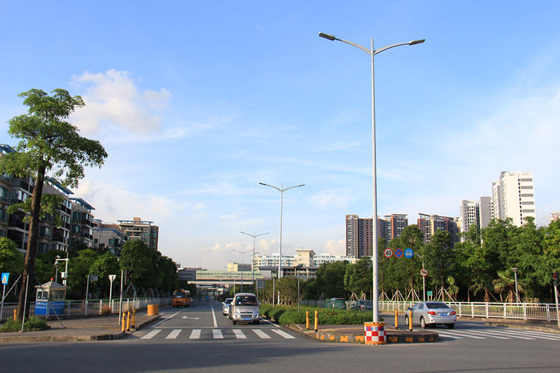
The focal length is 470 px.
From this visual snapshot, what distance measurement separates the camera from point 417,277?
54.7 m

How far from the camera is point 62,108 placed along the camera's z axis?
22.6m

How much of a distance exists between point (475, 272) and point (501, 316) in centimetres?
1316

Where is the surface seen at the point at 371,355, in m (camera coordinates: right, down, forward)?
(2.58, 4.75, 13.30)

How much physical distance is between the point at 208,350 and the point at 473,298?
46624mm

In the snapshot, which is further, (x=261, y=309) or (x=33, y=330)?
(x=261, y=309)

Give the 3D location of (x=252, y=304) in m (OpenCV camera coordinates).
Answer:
(-1.63, 7.09, 28.53)

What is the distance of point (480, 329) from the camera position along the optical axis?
26.1 metres

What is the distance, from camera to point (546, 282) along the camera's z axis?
1431 inches

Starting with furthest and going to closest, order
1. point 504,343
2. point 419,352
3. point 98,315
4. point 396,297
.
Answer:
point 396,297 > point 98,315 > point 504,343 > point 419,352

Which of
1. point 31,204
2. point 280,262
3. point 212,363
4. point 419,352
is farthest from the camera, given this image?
point 280,262

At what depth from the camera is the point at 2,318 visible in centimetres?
2586

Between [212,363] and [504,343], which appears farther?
[504,343]

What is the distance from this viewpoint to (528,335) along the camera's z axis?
73.9 ft

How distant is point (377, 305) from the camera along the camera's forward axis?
57.4 feet

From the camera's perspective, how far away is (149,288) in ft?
259

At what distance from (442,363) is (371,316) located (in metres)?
12.5

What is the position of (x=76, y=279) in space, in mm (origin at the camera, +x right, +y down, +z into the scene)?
(-25063, 11453, 58406)

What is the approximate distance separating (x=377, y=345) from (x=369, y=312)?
9752 mm

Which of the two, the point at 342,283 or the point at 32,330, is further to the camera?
the point at 342,283

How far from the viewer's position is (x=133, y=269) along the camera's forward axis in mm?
61531

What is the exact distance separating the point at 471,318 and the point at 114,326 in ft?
93.7

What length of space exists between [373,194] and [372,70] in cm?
516
